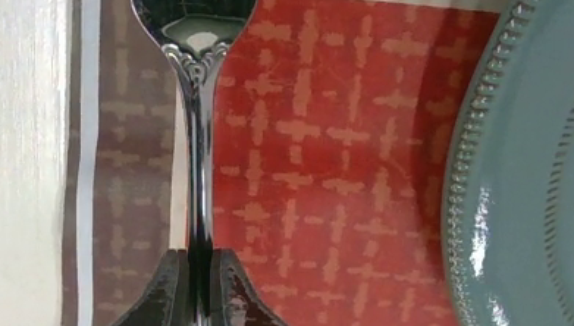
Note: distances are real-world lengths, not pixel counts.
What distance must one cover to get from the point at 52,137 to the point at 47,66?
0.067 feet

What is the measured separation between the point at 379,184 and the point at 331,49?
0.040 metres

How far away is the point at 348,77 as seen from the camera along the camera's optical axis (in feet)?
0.562

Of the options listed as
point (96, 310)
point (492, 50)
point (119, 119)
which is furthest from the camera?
point (96, 310)

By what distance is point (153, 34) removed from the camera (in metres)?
0.124

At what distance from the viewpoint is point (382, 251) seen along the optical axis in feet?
0.616

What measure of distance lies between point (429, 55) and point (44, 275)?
0.425 feet

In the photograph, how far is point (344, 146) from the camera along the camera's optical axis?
0.583 ft

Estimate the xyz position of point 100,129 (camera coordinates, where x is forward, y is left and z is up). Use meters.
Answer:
(0.173, 0.052, 0.009)

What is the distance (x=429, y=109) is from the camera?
6.87 inches

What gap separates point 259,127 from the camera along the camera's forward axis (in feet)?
0.574

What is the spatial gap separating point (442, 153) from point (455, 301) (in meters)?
0.040

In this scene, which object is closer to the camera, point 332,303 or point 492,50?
point 492,50

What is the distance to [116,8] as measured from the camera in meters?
0.162

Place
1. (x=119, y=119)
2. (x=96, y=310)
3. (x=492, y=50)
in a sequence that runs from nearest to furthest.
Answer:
(x=492, y=50)
(x=119, y=119)
(x=96, y=310)

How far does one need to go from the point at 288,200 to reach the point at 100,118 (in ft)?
0.188

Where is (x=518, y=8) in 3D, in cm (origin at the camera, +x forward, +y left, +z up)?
(14.8, -5.0, 3.4)

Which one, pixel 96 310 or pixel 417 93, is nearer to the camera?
pixel 417 93

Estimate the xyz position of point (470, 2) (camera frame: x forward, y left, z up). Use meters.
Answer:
(0.166, -0.045, 0.040)

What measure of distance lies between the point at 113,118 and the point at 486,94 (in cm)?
9.5

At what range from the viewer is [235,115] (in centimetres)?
17.3

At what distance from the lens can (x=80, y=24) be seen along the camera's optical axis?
6.43 inches

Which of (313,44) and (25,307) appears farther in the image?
(25,307)
